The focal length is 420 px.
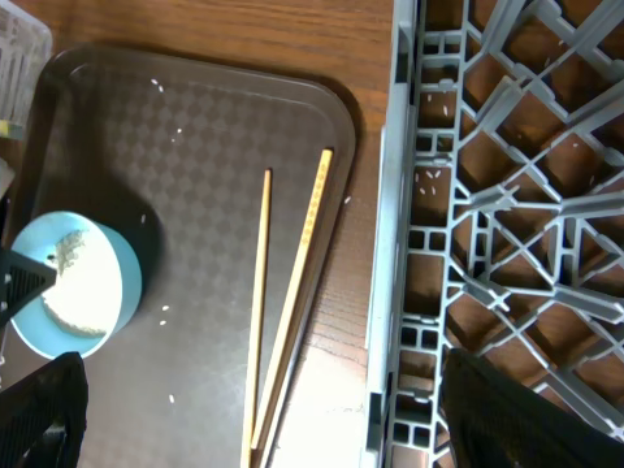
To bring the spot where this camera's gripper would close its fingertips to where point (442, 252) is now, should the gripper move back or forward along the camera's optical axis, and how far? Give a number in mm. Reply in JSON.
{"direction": "forward", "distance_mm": 200}

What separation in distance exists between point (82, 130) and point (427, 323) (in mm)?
337

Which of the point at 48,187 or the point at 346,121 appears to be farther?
the point at 48,187

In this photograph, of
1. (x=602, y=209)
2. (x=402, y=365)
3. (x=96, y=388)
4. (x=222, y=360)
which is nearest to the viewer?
(x=602, y=209)

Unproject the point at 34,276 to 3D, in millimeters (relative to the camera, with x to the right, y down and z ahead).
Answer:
(-220, 34, 312)

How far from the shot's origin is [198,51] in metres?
0.350

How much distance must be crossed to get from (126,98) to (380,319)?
29.4 cm

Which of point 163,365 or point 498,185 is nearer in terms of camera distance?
point 498,185

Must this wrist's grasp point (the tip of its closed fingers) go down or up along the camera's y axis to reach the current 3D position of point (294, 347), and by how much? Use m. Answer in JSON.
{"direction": "down", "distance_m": 0.052}

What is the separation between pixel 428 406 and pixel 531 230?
0.137m

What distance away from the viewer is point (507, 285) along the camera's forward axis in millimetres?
292

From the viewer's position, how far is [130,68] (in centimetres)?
35.8

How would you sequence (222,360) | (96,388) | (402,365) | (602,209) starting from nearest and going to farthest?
(602,209) → (402,365) → (222,360) → (96,388)

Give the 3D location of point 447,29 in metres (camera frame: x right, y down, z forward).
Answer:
(0.094, -0.143, 0.303)

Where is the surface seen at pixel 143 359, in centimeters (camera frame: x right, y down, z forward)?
(-14.7, 11.0, 35.5)

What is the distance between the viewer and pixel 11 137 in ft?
1.223

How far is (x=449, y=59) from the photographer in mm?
293

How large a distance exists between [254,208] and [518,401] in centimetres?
27.9

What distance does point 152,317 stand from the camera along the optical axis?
0.353 m

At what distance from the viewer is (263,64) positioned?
0.338m

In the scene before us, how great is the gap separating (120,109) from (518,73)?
31.3 centimetres

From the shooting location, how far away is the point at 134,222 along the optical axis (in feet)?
1.172

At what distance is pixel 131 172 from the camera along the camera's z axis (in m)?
0.358

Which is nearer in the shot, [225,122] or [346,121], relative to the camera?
[346,121]

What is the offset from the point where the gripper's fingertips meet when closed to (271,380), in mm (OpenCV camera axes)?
(-22, 80, 235)

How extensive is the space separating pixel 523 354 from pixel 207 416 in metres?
0.241

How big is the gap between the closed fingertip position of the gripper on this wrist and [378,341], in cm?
13.4
